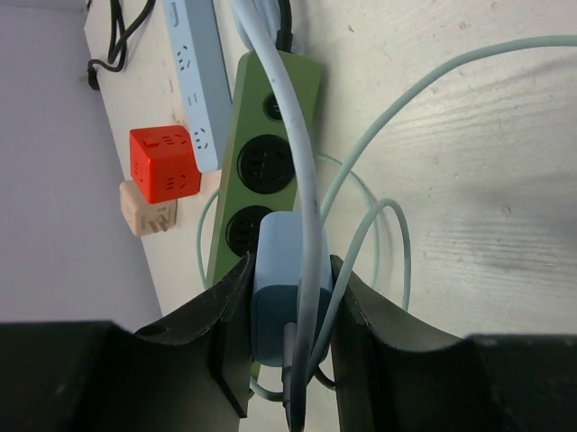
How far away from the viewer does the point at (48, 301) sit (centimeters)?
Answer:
Around 61.2 centimeters.
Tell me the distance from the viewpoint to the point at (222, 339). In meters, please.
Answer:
Maybe 0.080 meters.
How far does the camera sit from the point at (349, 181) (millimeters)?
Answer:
230 millimeters.
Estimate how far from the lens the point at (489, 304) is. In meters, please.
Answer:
The point at (489, 304) sits about 0.178 meters away.
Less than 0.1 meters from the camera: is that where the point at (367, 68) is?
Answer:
No.
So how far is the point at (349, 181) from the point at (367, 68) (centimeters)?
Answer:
That's roughly 6.8 centimeters.
